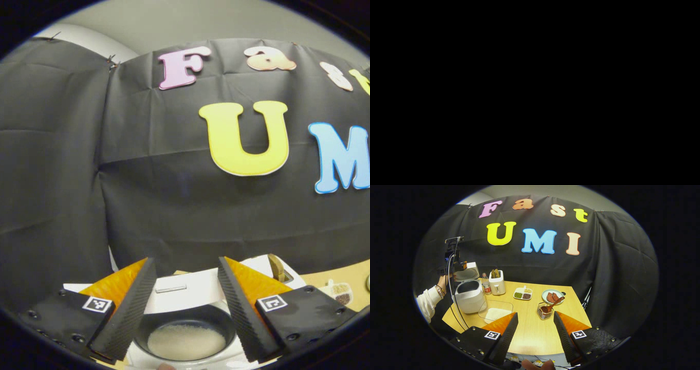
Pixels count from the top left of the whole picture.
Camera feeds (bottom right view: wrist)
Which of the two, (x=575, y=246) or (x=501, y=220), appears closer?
(x=501, y=220)

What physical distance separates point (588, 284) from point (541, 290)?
628 mm

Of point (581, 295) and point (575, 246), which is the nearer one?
point (575, 246)

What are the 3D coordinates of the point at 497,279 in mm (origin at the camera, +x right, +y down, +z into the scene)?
(-312, 0, 627)

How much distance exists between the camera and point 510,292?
730 mm

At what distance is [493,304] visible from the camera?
1.790 ft

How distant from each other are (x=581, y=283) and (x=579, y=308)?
1.425 feet

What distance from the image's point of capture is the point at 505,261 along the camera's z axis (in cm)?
84.6

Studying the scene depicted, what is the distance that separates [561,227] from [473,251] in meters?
1.028

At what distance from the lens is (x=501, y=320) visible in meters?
0.105

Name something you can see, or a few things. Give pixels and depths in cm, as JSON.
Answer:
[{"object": "divided dish", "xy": [523, 294], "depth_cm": 71.4}, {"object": "toaster", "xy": [496, 283], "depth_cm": 60.6}, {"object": "rice cooker", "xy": [470, 297], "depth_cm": 35.7}, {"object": "chopstick holder", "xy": [544, 312], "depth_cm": 46.4}, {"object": "bench", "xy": [529, 339], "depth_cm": 34.4}, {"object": "wooden spoon", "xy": [553, 305], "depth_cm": 45.1}]

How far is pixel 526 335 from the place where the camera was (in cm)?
37.0

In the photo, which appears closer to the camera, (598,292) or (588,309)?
(598,292)

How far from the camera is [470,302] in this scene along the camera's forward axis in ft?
1.201

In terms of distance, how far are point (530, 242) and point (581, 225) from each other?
660mm

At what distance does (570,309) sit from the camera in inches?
23.78

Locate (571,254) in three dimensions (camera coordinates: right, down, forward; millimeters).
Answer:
(404, -314, 824)

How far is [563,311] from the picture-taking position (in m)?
0.583
